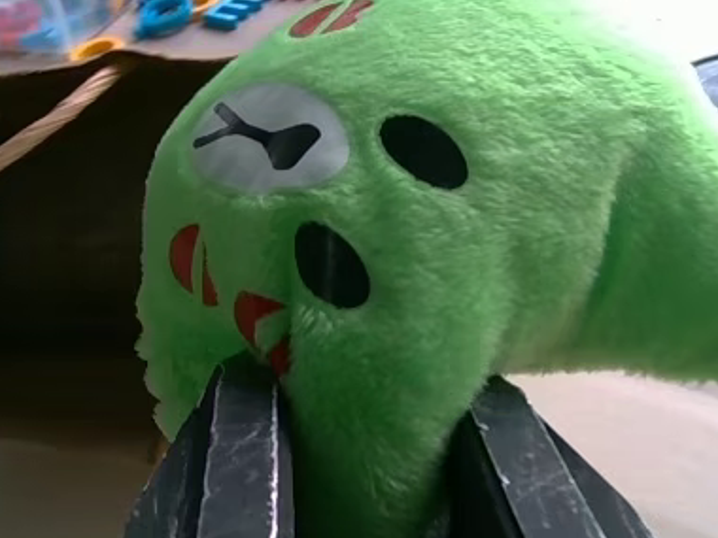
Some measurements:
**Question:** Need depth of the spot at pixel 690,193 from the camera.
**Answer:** 88mm.

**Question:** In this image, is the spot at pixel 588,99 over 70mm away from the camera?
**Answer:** Yep.

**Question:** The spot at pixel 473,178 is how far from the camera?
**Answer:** 80mm.

